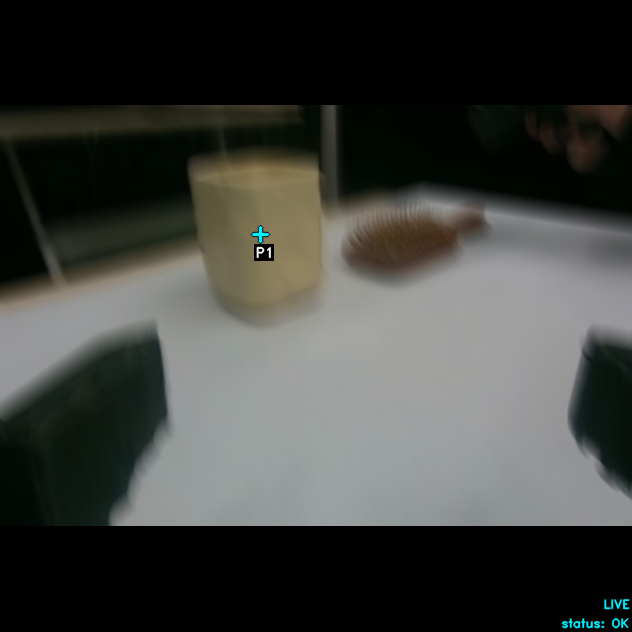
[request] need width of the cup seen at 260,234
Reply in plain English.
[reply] Maybe 97 millimeters.
